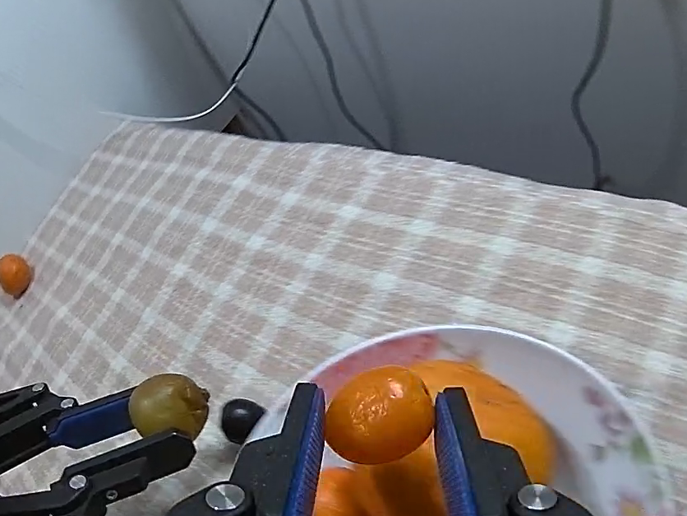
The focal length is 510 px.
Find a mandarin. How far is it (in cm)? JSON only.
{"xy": [380, 416], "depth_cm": 11.9}
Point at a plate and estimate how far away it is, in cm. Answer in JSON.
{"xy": [617, 412], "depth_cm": 16.5}
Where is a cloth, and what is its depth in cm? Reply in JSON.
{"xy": [617, 289], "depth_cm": 22.3}
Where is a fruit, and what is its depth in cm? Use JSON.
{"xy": [167, 406], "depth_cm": 18.4}
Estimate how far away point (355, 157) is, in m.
0.335
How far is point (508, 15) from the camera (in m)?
0.346
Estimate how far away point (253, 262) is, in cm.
31.2
